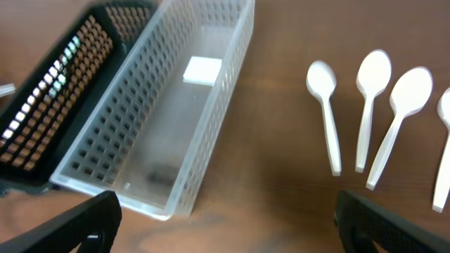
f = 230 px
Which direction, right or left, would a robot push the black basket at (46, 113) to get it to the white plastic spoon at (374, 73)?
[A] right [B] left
[A] right
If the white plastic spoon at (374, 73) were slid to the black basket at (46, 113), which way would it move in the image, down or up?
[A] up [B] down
[B] down
